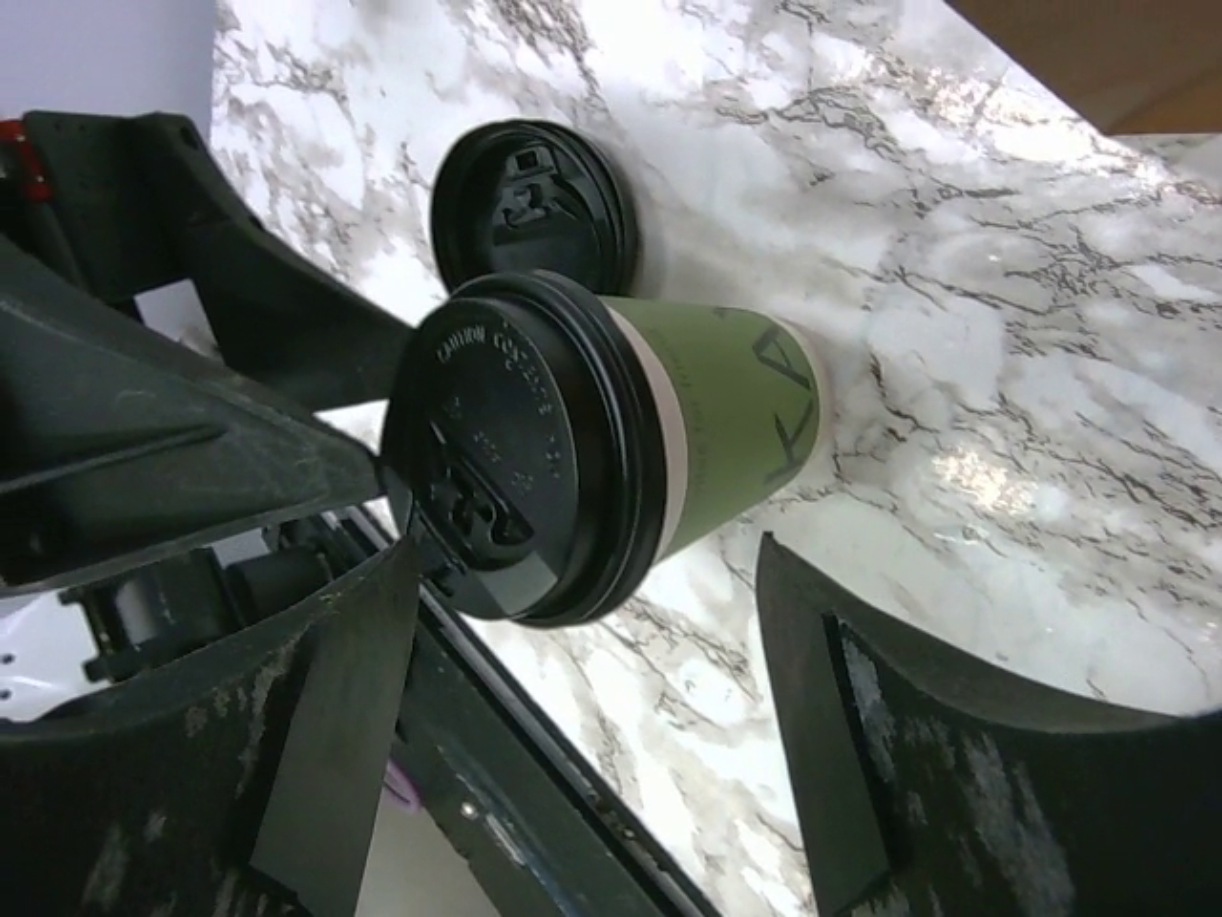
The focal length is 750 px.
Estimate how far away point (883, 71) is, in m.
0.220
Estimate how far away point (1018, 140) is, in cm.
20.0
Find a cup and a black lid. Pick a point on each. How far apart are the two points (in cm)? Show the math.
Cup: at (575, 430), depth ≈ 15.2 cm
Black lid: at (527, 199), depth ≈ 29.7 cm
Offset across the image ≈ 10.2 cm
Depth offset = 29.7 − 15.2 = 14.5 cm
Distance = √(offset across the image² + depth offset²) = √(10.2² + 14.5²) = 17.7 cm
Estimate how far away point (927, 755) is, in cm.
6.7
